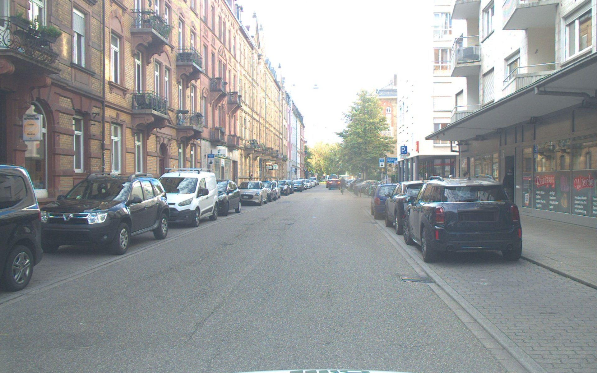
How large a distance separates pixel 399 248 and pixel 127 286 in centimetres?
649

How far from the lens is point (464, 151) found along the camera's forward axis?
90.7 ft

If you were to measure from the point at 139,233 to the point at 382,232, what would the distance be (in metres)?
6.88

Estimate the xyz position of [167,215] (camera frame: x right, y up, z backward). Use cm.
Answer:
(-370, -83, -1369)

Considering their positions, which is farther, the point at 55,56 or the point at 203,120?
the point at 203,120

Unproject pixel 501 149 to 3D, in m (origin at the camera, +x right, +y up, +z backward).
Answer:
(8.47, 1.36, -21.45)

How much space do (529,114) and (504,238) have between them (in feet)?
32.0

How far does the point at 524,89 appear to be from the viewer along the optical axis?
43.8ft

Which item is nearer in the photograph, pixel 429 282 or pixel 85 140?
pixel 429 282

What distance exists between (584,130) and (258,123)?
48.6 m

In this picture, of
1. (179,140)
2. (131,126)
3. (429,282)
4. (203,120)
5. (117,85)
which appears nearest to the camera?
(429,282)

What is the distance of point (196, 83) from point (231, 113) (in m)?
11.4

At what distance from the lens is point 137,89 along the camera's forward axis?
2420 cm

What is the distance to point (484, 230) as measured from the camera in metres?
8.94

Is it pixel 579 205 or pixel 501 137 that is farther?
pixel 501 137

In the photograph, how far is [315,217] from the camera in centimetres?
2029

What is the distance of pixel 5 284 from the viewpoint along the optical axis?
7176mm

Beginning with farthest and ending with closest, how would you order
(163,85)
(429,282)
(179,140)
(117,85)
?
(179,140) > (163,85) > (117,85) > (429,282)

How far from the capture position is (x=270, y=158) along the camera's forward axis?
66.0 meters

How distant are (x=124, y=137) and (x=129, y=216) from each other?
487 inches

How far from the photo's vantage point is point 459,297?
6.72 m

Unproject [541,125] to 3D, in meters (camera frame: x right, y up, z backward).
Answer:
(8.20, 1.90, -17.30)

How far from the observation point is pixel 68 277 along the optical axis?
8.20m
